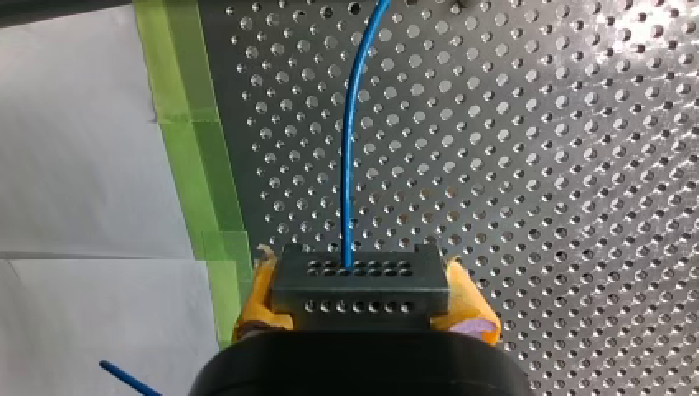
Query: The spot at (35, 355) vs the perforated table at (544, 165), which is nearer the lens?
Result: the perforated table at (544, 165)
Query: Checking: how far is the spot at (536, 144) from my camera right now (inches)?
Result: 14.4 inches
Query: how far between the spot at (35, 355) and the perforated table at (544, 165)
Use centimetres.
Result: 52.0 centimetres
